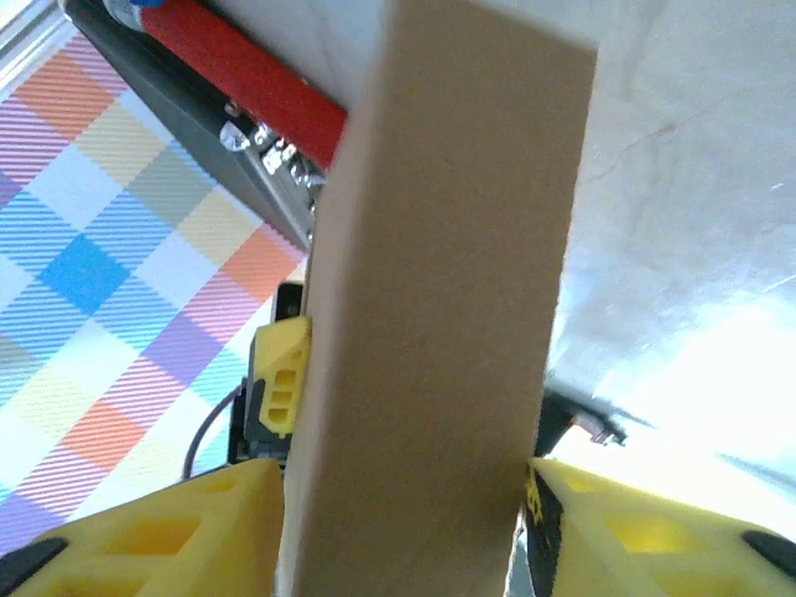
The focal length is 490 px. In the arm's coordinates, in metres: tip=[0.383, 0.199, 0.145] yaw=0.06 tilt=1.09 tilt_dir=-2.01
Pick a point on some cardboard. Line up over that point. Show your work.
Cardboard: at (443, 218)
Where the gripper would land: (783, 34)
Offset right in the image ≈ -0.025 m
Offset up in the image ≈ 0.022 m, ignoring height (the point only appears below the landing spot because of the viewpoint)
Image right, in the arm's axes = (cos(yaw), sin(yaw)) = (cos(0.06), sin(0.06)) = (0.998, 0.060)
Image up, in the arm's axes = (-sin(yaw), cos(yaw)) = (-0.060, 0.998)
Move = offset right × image right + offset up × image up = -0.025 × (0.998, 0.060) + 0.022 × (-0.060, 0.998) = (-0.026, 0.020) m
New position = tip + move = (0.383, 0.199) + (-0.026, 0.020) = (0.357, 0.219) m
Distance to move = √((-0.026)² + 0.020²) = 0.033 m
Lined up already (within 0.02 m)? 0.033 ≥ 0.02, so no
